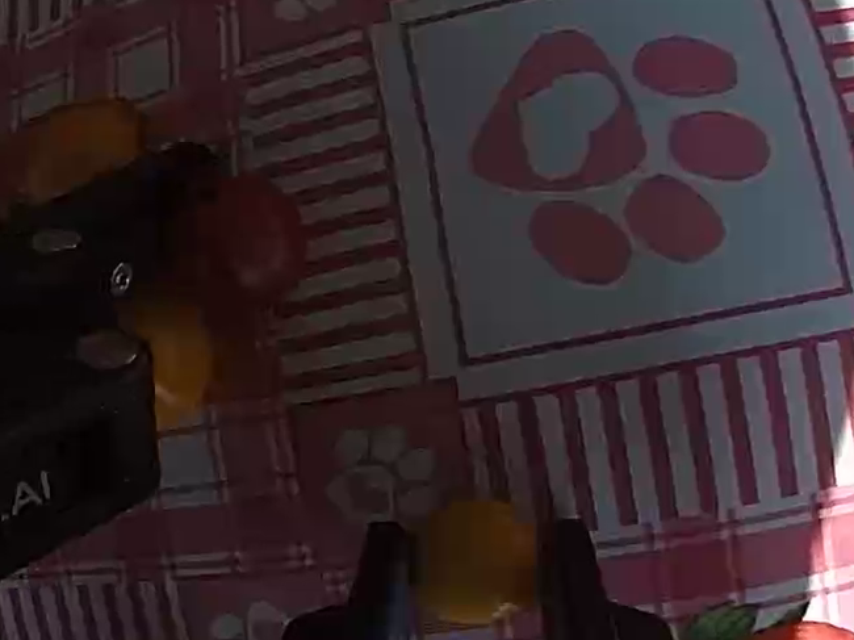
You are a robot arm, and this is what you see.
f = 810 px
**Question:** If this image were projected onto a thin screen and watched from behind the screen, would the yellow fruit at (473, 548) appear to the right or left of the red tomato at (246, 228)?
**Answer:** left

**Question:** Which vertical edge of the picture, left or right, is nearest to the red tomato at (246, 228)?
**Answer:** left

